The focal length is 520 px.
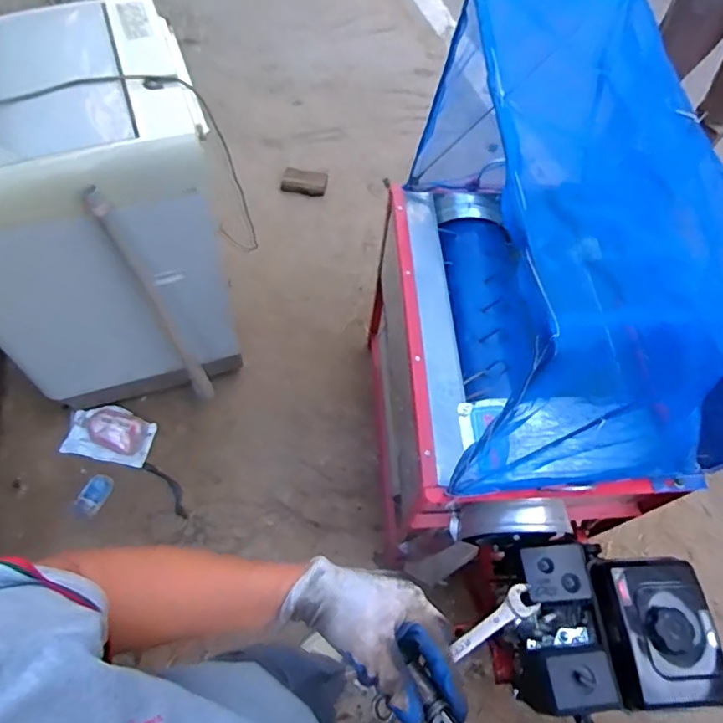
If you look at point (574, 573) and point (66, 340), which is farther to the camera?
point (66, 340)

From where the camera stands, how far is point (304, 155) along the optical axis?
2.227m

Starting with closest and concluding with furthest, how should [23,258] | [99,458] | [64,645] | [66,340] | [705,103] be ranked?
[64,645] → [23,258] → [66,340] → [99,458] → [705,103]

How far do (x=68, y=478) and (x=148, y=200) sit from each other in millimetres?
956

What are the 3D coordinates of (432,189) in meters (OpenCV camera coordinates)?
(0.166, -0.405, 1.229)

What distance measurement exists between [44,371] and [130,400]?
0.268 m

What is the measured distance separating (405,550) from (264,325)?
895 mm

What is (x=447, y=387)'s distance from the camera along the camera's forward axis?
0.989 m

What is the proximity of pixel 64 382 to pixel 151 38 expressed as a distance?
0.963m

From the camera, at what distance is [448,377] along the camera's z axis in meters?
1.005

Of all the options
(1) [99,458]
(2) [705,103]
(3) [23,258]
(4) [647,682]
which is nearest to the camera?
(4) [647,682]

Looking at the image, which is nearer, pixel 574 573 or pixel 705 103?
pixel 574 573

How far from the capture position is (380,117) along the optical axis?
2.570 m

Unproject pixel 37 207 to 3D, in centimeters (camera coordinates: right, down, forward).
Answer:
(-66.8, -31.8, 107.6)

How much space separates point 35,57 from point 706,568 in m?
2.143

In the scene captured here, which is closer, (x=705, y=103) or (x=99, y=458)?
(x=99, y=458)

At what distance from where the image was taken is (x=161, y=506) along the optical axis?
1491 mm

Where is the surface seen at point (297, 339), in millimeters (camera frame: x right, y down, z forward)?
(-228, -79, 1857)

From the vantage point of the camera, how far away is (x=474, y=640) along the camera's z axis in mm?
438

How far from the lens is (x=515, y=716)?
1.286 meters

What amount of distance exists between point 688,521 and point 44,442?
199.0 centimetres

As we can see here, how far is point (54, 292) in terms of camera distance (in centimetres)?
130.3

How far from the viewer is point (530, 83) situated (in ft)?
3.207
